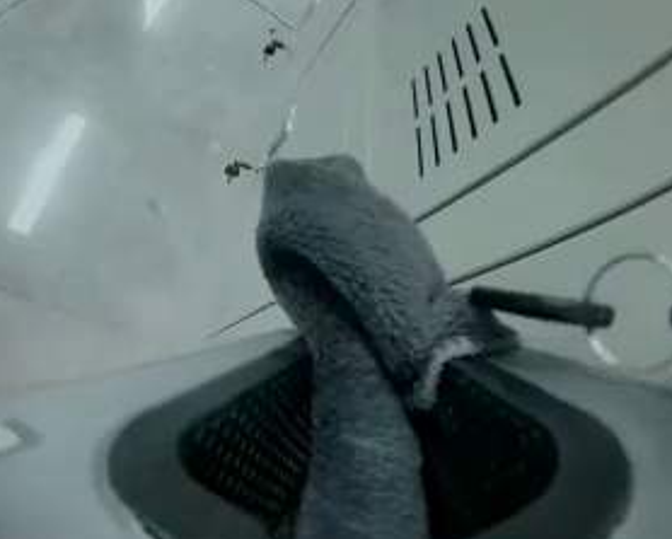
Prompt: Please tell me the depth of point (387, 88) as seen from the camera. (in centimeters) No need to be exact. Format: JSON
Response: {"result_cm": 20}

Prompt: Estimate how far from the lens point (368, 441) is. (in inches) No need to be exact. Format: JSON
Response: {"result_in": 4}

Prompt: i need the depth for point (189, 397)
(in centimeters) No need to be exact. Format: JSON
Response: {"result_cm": 7}

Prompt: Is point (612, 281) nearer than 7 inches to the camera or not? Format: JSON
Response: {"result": true}

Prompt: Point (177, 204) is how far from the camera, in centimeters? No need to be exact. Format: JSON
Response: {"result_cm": 64}

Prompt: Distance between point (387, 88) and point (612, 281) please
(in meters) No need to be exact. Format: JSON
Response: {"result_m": 0.18}

